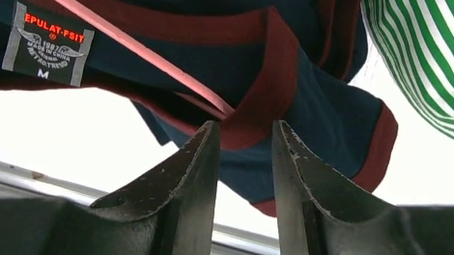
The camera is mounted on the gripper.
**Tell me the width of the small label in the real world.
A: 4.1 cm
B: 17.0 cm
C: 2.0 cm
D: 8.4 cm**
A

